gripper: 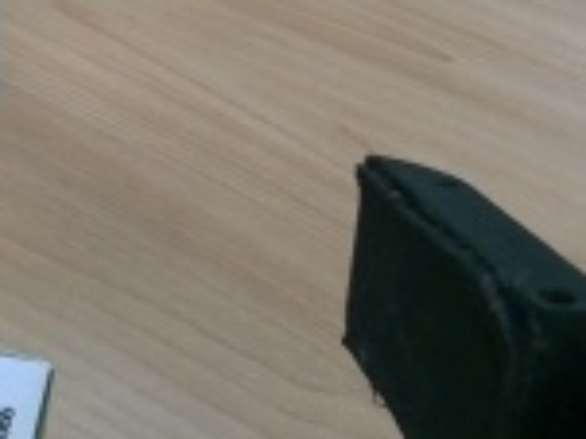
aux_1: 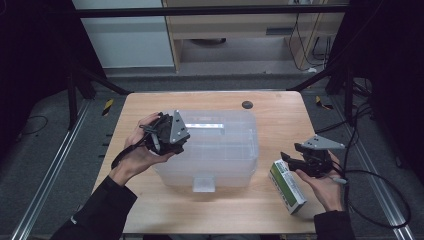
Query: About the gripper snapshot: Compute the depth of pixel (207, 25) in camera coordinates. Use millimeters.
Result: 324 mm
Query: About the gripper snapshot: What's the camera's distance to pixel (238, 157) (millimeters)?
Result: 291 mm
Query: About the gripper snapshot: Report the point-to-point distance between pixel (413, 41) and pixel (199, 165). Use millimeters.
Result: 111 mm
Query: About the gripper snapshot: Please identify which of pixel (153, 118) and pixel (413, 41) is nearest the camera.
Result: pixel (153, 118)
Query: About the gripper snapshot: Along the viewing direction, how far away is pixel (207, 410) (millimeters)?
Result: 238 mm
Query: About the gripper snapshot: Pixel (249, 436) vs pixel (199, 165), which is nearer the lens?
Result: pixel (249, 436)
